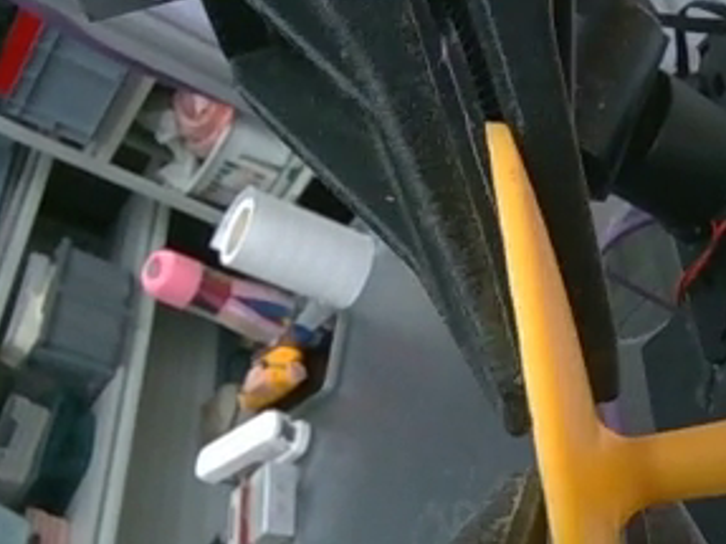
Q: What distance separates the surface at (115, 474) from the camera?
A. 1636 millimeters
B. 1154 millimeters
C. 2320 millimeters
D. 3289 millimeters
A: C
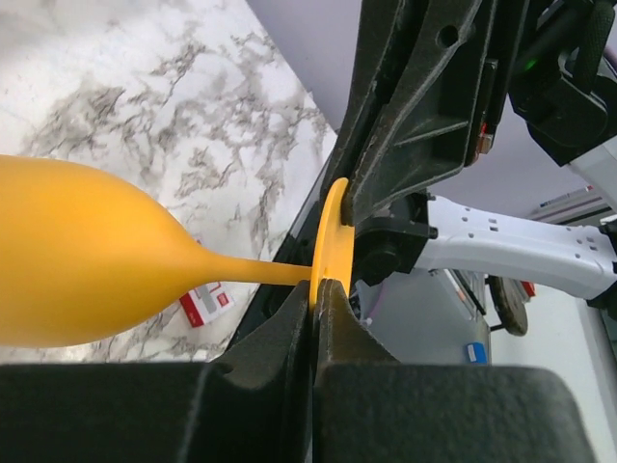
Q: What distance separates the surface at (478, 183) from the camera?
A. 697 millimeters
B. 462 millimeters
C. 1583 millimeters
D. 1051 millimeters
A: A
